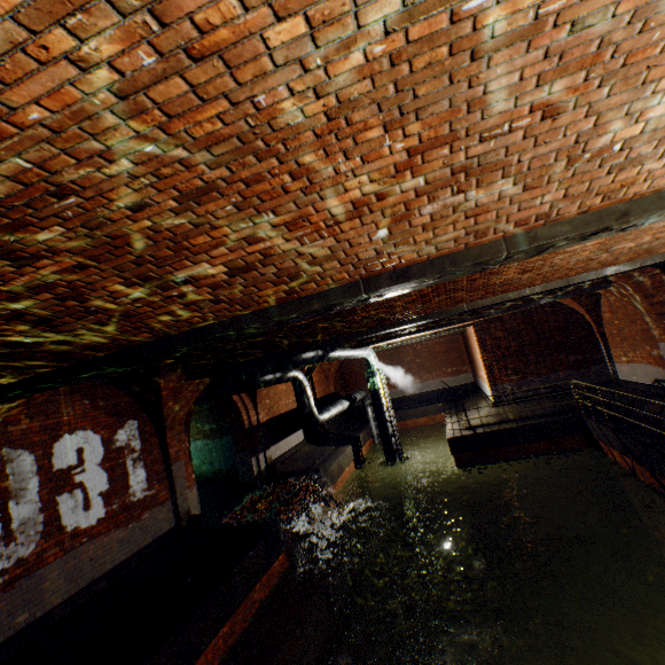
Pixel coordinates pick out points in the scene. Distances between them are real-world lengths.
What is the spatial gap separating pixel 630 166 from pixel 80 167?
3.23 metres

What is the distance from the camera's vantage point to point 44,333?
345 centimetres

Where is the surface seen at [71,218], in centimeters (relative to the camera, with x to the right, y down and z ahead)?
(-139, -61, 197)

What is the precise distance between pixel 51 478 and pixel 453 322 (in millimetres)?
11507

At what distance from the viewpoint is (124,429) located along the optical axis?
29.6 ft

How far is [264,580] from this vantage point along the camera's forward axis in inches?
356

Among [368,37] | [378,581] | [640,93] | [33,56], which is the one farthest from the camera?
[378,581]

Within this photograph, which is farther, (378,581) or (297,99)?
(378,581)

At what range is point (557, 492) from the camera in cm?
1390

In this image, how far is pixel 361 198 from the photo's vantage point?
90.5 inches

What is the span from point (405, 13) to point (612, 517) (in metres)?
17.6

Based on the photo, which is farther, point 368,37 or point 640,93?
point 640,93

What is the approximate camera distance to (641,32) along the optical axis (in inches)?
59.0

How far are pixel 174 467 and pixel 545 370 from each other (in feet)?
49.5

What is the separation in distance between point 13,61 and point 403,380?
91.0 ft

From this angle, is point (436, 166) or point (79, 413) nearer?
point (436, 166)

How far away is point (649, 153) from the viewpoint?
2.31 meters

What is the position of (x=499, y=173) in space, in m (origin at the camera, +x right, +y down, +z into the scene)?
(1.06, -1.00, 2.28)

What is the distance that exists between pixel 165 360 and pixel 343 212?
694cm

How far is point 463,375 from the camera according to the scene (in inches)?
1043

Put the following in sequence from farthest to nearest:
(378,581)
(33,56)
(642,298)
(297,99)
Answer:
(378,581), (642,298), (297,99), (33,56)

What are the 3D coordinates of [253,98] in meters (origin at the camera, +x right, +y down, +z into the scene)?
(-0.31, -0.92, 1.43)

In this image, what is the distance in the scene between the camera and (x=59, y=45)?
1.07 m
